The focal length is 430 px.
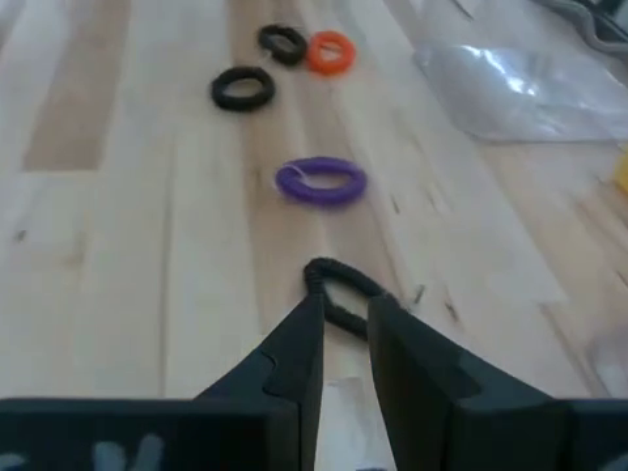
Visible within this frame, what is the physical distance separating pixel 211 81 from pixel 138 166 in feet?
0.352

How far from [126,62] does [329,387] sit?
295 mm

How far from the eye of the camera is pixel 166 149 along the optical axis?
0.277 metres

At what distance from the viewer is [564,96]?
38.6cm

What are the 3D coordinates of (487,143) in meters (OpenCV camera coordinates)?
(0.131, -0.070, 0.325)

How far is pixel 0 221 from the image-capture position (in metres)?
0.225

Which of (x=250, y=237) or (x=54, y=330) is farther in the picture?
(x=250, y=237)

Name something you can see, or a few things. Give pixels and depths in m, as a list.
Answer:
- orange keychain (330, 54): 0.379 m

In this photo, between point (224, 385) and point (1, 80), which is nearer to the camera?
point (224, 385)

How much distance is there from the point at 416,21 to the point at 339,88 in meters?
0.169

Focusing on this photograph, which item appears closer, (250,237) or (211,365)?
(211,365)

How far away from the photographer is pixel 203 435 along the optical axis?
36 millimetres

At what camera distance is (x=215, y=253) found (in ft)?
0.753

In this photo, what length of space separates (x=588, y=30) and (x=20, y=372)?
59.9cm

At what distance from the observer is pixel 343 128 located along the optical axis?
31.5 centimetres

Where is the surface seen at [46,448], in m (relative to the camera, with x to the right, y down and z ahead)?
(-0.023, 0.018, 0.036)

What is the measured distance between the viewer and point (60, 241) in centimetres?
22.2

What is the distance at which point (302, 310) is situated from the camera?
95mm
